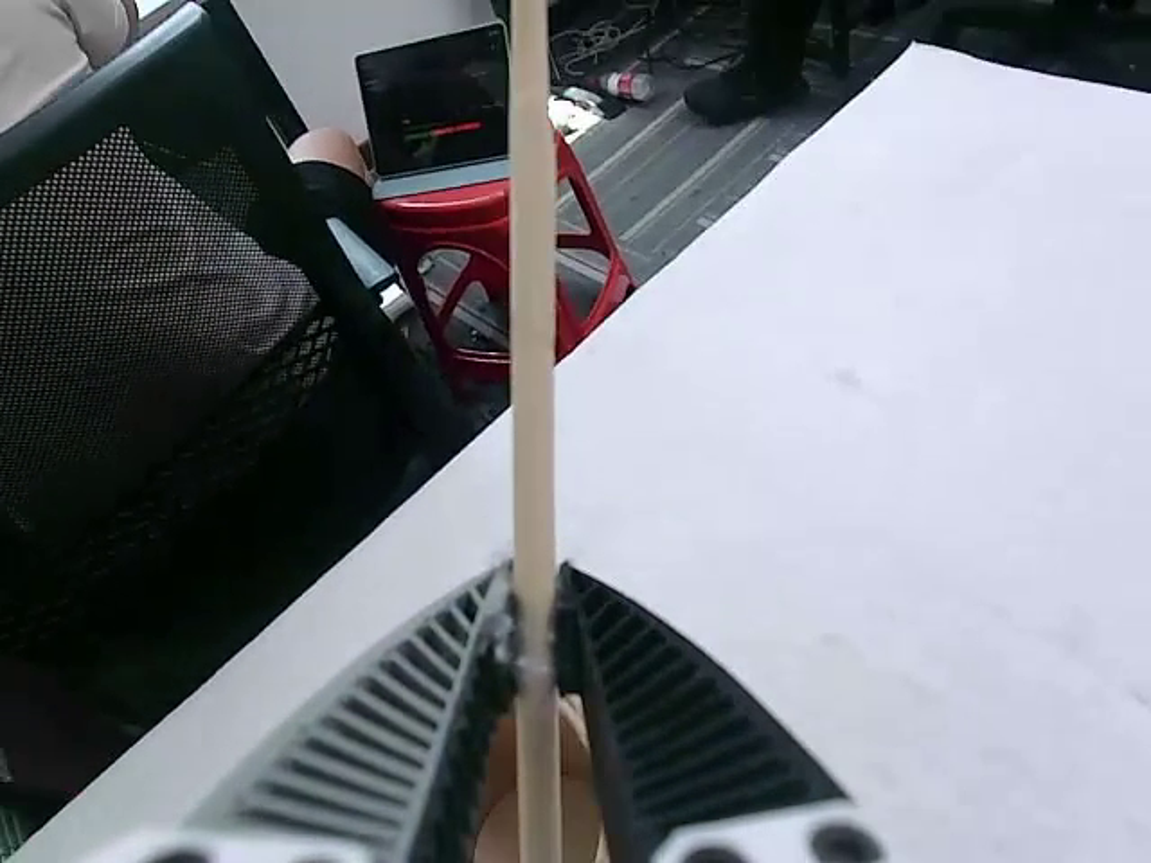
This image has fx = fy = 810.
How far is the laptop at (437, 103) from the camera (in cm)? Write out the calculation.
Physical span ≈ 21.1 cm
Endpoints: (428, 38), (446, 168)
Span in the image = √((446 − 428)² + (168 − 38)²) = 131 px
Distance = focal length × physical span ÷ span in the image = 810 × 21.1 ÷ 131 = 130.5 cm
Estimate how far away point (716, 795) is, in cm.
8.5
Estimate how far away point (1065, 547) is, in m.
0.38
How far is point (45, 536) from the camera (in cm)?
67.1
